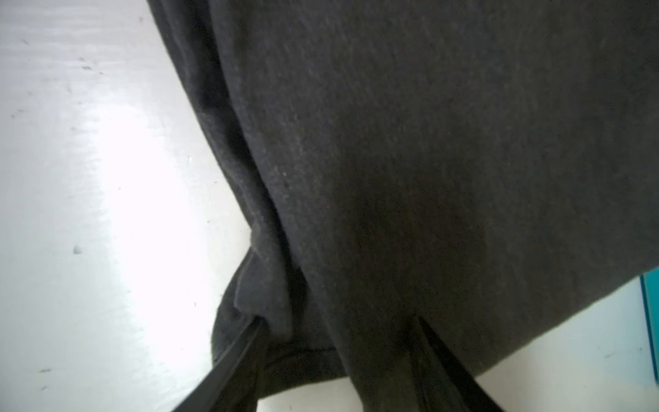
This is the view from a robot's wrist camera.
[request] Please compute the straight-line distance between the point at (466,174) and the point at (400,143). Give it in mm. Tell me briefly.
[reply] About 35 millimetres.
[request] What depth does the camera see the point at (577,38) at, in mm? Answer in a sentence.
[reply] The camera is 111 millimetres from the point at (577,38).
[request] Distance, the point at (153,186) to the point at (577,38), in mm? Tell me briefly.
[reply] Somewhere around 205 millimetres.
